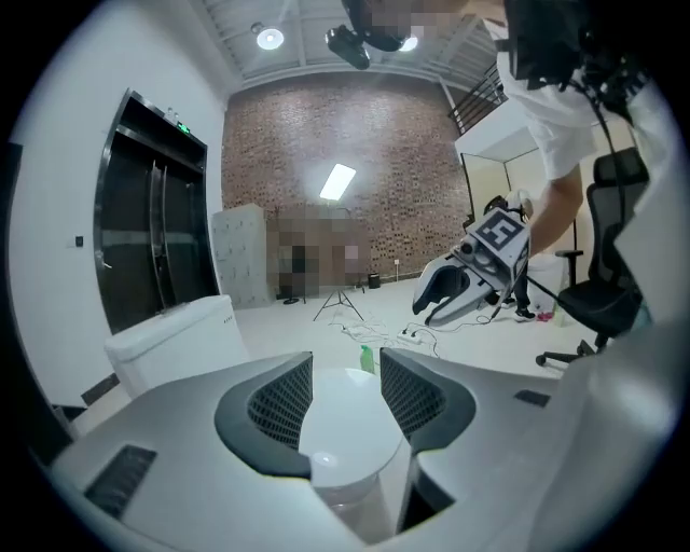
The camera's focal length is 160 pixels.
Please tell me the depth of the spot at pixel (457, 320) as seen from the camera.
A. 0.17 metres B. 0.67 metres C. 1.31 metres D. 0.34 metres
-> C
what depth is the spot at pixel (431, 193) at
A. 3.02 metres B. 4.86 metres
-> A
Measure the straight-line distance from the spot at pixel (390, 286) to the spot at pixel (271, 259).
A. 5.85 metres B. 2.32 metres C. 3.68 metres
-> B
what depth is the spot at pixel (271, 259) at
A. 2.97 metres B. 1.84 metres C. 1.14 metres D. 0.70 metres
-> A
